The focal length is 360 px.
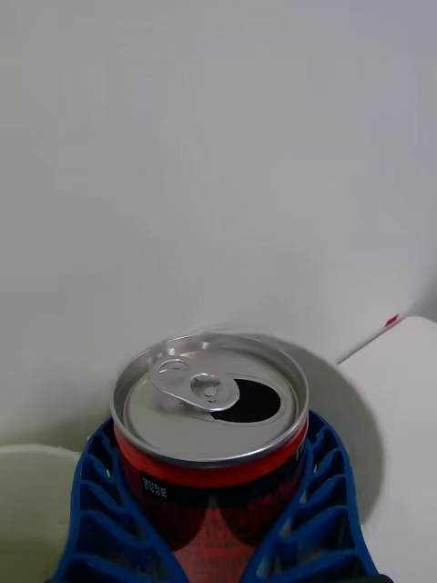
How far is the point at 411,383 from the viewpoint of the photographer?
615mm

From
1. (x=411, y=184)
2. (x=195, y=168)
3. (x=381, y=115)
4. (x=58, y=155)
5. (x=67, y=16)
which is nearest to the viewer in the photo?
(x=67, y=16)

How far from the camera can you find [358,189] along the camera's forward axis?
0.407m

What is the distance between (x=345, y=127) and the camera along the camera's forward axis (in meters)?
0.345

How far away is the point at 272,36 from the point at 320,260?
0.243 meters

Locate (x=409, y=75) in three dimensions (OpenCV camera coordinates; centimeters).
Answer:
(19.8, -22.6, 36.6)

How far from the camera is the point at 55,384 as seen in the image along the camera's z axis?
0.276m

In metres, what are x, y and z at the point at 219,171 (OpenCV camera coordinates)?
(0.002, -0.095, 0.278)

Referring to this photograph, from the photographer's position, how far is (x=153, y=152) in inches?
9.39

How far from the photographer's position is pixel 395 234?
0.521m

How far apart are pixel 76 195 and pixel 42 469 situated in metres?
0.198

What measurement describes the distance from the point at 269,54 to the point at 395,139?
8.83 inches

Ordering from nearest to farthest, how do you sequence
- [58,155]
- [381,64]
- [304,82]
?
[58,155] → [304,82] → [381,64]

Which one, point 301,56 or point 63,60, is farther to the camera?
point 301,56

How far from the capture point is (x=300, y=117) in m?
0.304

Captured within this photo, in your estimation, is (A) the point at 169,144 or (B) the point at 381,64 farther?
(B) the point at 381,64

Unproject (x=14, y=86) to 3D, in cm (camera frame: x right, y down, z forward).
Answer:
(-10.2, -10.4, 17.8)

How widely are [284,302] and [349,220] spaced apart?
0.125 meters

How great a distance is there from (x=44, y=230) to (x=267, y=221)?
0.198 metres

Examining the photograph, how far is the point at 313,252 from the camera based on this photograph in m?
0.414

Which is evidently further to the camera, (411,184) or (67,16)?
(411,184)

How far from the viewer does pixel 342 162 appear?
14.43 inches

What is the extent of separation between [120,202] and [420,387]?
0.596 m
